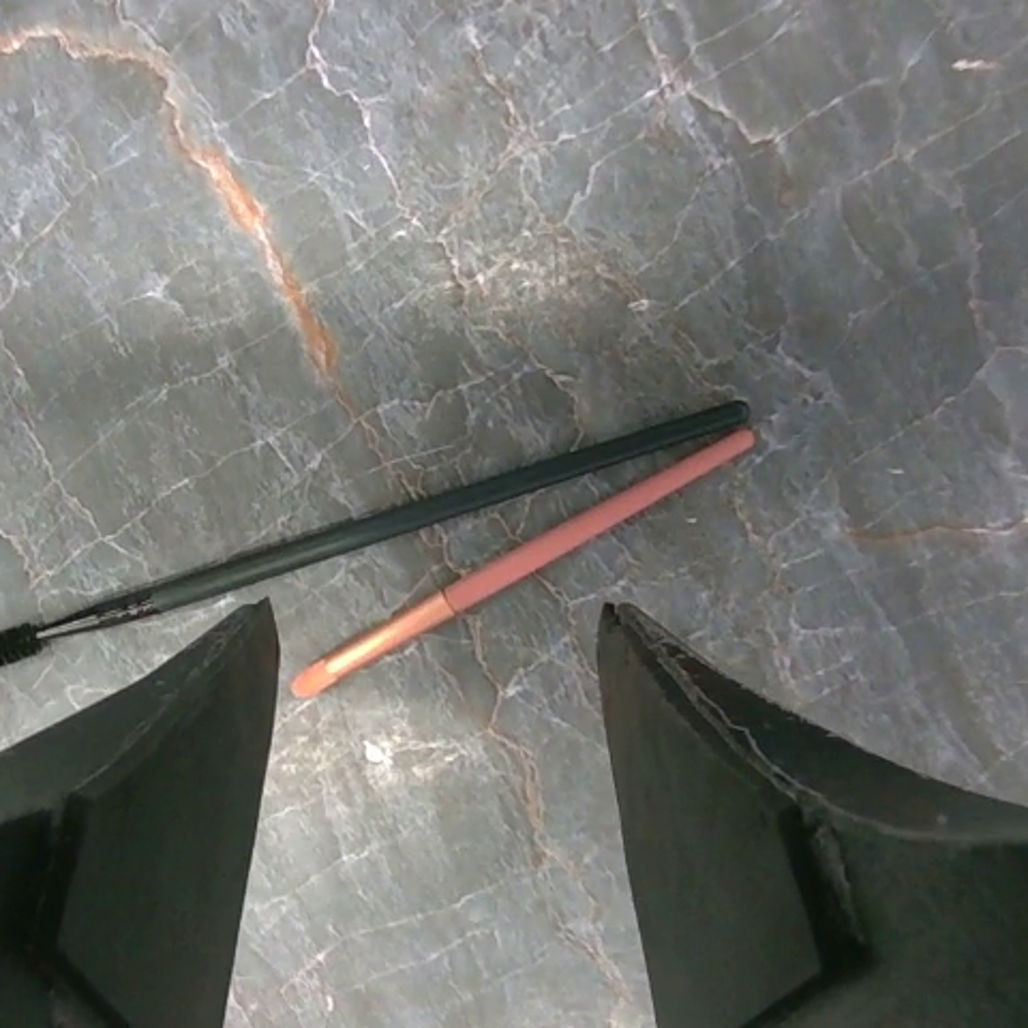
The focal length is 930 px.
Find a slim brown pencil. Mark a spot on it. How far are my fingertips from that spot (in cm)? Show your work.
Where the fingertips would meet: pixel (435, 621), depth ≈ 15.0 cm
Slim brown pencil: pixel (504, 572), depth ≈ 18.5 cm
Ahead = object depth - fingertip depth = 18.5 - 15.0 = 3.5 cm
Right of the fingertips ≈ 1.3 cm
Down from the fingertips ≈ -0.6 cm
Straight-line distance = sqrt(ahead^2 + right^2 + down^2) = sqrt(3.5^2 + 1.3^2 + (-0.6)^2) = 3.8 cm
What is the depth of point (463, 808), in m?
0.195
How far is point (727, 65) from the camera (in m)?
0.173
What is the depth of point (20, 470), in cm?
20.4
